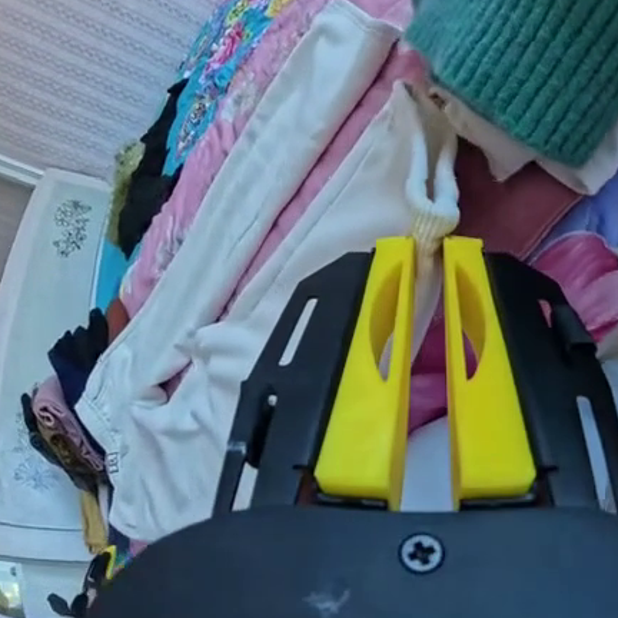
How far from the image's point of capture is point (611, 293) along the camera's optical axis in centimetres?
19.6

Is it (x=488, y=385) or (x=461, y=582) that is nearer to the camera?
(x=461, y=582)

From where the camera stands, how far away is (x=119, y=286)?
1.378 meters

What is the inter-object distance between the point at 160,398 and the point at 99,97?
5.558ft

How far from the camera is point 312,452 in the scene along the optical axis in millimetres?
71

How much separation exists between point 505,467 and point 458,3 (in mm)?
195

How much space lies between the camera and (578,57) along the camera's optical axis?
107 millimetres

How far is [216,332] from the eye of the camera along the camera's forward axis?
0.469m

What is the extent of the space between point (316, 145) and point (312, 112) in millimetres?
44

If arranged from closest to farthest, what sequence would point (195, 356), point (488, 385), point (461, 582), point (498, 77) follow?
point (461, 582) < point (488, 385) < point (498, 77) < point (195, 356)

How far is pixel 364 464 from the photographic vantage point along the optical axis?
67 millimetres

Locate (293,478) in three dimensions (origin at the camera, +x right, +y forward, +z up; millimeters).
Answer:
(-4, 67, -29)

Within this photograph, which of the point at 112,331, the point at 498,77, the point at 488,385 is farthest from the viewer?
the point at 112,331

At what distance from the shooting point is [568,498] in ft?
0.172

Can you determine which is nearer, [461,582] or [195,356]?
[461,582]

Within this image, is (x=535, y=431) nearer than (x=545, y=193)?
Yes

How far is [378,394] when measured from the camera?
7.7cm

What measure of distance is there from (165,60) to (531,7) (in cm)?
195.4

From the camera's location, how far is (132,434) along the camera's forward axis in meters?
0.702

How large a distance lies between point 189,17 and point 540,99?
1.888 metres

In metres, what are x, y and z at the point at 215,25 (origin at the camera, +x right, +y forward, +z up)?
(-0.411, 1.261, 1.013)

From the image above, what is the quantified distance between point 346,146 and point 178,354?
410 millimetres

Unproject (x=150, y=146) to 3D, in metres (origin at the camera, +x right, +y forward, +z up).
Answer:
(-0.596, 1.349, 0.549)
